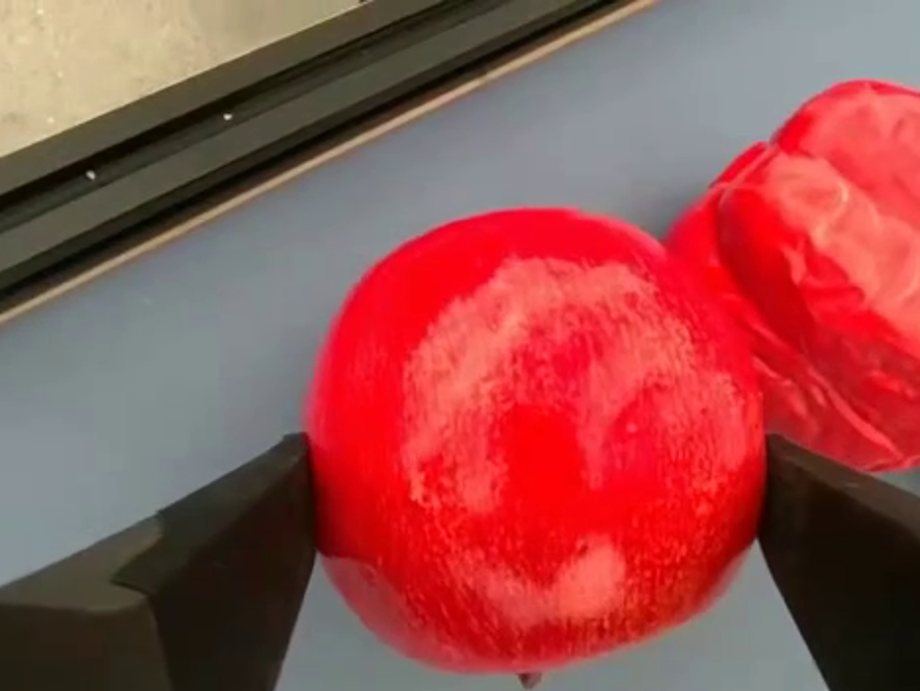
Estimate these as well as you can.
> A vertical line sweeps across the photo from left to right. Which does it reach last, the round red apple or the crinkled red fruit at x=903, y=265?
The crinkled red fruit.
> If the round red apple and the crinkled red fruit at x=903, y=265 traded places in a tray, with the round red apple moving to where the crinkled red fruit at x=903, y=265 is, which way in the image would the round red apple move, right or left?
Right.
